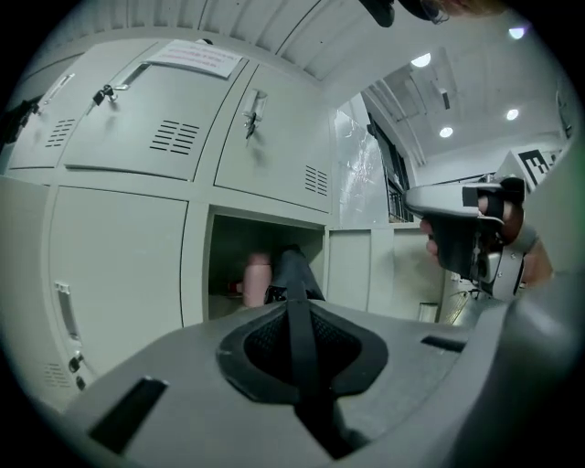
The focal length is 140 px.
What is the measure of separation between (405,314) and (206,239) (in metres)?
0.376

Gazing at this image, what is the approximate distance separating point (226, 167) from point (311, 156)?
0.200m

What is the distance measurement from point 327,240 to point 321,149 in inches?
9.40

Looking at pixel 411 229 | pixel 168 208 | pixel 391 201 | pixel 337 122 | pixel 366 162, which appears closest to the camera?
pixel 168 208

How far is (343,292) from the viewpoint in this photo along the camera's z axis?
280mm

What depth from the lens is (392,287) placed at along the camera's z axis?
0.729 feet

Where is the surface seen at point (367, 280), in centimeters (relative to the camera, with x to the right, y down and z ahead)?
(15.2, 9.5, 25.3)

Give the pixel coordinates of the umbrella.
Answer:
[293, 273]

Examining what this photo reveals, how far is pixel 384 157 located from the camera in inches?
108.47

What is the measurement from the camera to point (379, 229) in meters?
0.247

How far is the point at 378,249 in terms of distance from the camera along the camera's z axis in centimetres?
24.6

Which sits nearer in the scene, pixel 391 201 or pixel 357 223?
pixel 357 223

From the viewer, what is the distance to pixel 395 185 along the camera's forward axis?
2.570m

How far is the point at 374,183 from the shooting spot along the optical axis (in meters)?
0.571

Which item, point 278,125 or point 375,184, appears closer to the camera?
point 278,125

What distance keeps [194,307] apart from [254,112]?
331 mm

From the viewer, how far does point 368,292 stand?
0.248 meters

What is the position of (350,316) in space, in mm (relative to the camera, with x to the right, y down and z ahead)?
(36, 53, 76)
